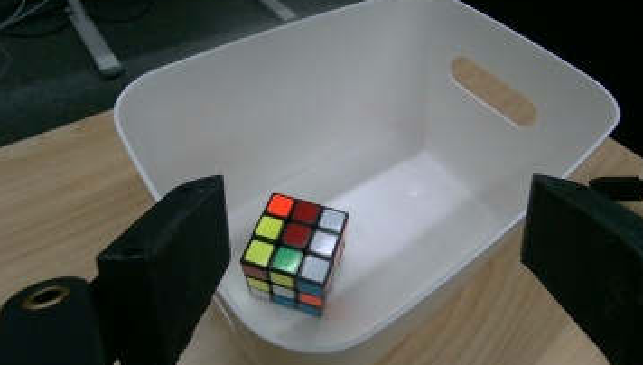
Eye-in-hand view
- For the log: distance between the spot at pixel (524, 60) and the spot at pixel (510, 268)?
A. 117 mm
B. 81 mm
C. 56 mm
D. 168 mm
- D.
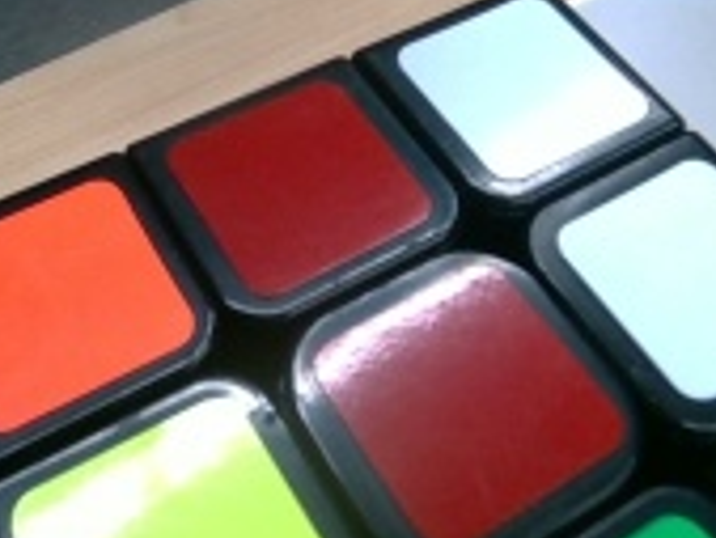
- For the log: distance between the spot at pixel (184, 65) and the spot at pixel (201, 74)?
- 8 mm
